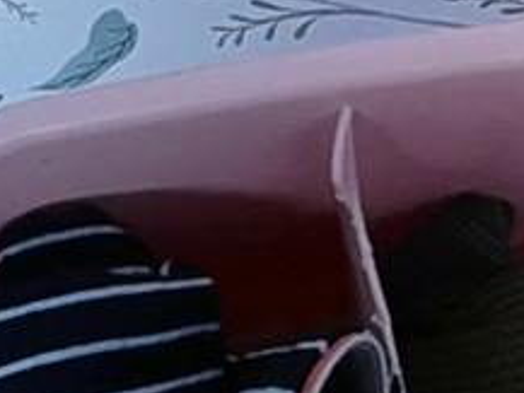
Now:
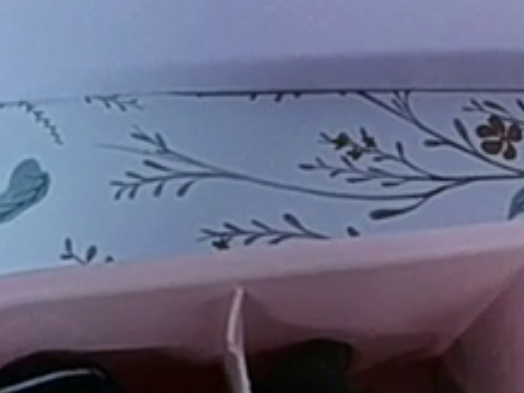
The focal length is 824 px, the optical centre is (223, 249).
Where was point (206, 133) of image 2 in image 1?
out of view
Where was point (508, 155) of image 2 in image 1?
out of view
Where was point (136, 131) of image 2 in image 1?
out of view
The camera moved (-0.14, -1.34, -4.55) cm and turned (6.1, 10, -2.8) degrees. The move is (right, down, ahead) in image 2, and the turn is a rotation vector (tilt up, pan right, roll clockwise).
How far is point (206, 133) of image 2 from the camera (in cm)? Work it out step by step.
Match in image 1: out of view, so can't triangulate
Depth ≈ 24.5 cm
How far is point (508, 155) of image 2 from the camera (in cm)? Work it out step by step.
Match in image 1: out of view, so can't triangulate
Depth ≈ 25.1 cm
